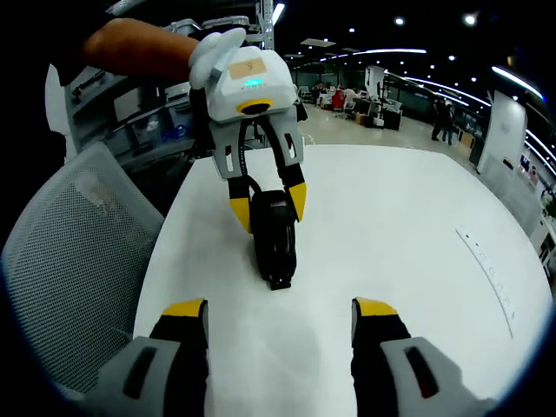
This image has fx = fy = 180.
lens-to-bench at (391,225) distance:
27.7 cm
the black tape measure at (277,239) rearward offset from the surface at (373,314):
10.1 cm
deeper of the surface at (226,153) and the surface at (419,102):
The surface at (419,102)
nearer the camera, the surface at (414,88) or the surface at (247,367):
The surface at (247,367)
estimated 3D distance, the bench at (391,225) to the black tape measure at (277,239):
21.6 cm
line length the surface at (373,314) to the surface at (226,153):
18.7 cm
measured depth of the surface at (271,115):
16.4 cm
